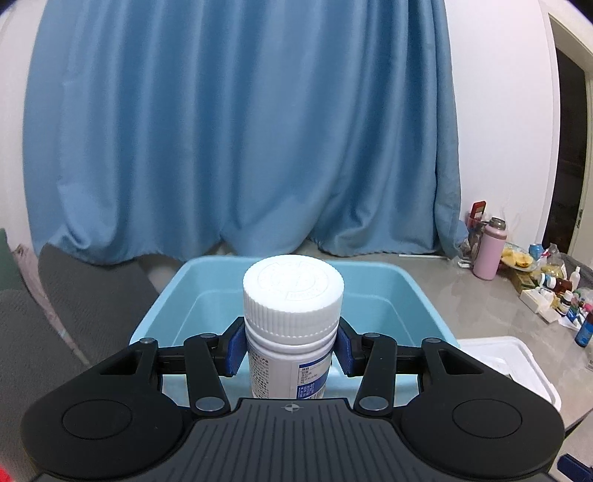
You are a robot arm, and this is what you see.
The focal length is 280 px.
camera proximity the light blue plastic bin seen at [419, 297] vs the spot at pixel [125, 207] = light blue plastic bin seen at [419, 297]
